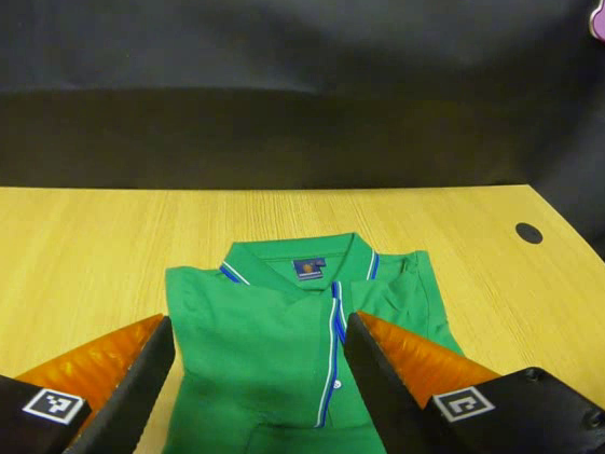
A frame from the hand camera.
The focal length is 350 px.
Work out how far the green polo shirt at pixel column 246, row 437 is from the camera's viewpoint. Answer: Roughly 8.4 in
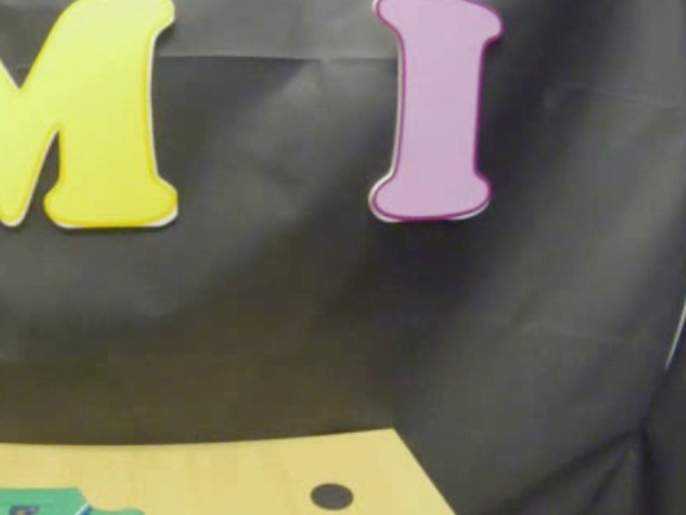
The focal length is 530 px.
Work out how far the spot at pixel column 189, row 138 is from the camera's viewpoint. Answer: Roughly 21.1 in
